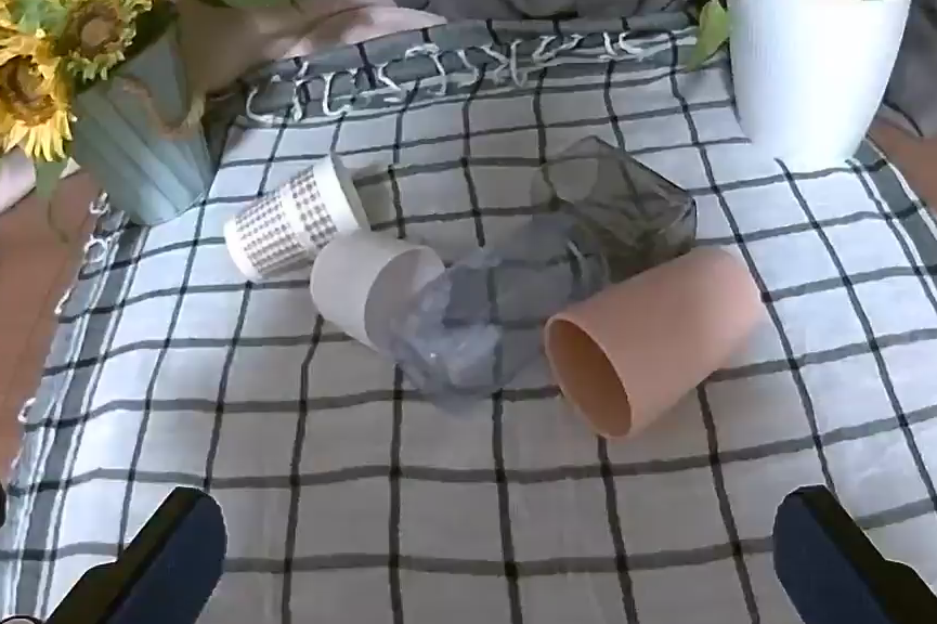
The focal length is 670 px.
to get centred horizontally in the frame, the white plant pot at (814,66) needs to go left.
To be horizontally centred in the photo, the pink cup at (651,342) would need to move left.
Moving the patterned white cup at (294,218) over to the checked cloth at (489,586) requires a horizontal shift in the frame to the right.
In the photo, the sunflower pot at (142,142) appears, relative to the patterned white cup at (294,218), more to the left.
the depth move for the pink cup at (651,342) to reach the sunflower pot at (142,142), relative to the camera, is farther
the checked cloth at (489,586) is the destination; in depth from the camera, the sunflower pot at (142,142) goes closer
